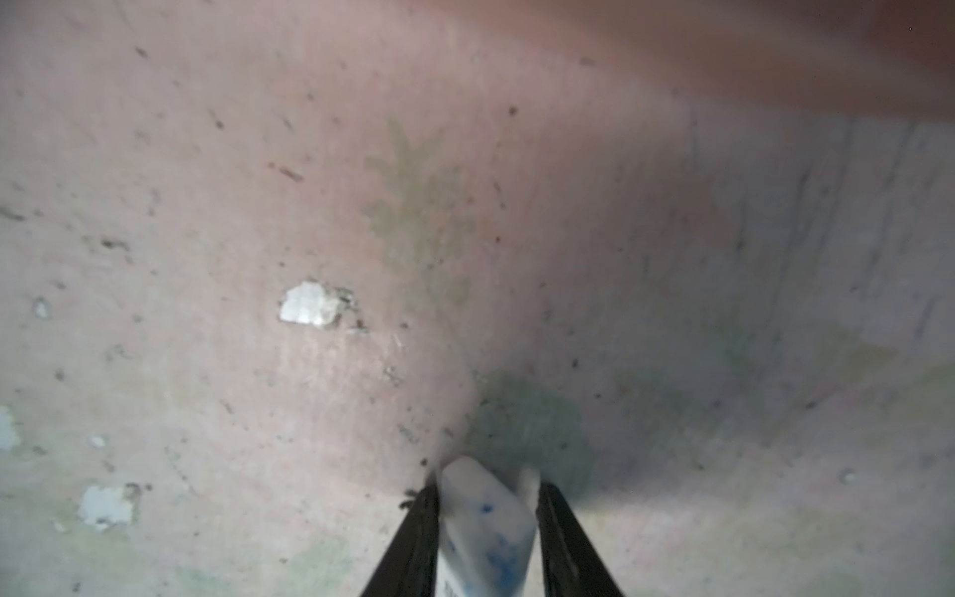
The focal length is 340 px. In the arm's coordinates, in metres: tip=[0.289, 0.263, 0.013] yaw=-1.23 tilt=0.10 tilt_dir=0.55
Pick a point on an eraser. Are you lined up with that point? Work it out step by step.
Eraser: at (486, 521)
Going straight down, the gripper lands at: (482, 499)
Error right in the picture ≈ 0.001 m
Error up in the picture ≈ 0.009 m, after correcting for the viewing angle (in raw pixels, the point is below the landing spot)
Picture right, in the arm's axes = (cos(yaw), sin(yaw)) = (cos(-1.23), sin(-1.23)) = (0.334, -0.942)
Picture up, in the arm's axes = (-sin(yaw), cos(yaw)) = (0.942, 0.334)
Move = error right × picture right + error up × picture up = 0.001 × (0.334, -0.942) + 0.009 × (0.942, 0.334) = (0.009, 0.002) m
New position = tip + move = (0.289, 0.263) + (0.009, 0.002) = (0.298, 0.265) m
Length of the move = √(0.009² + 0.002²) = 0.009 m
Lined up (within 0.02 m)? 0.009 < 0.02, so yes
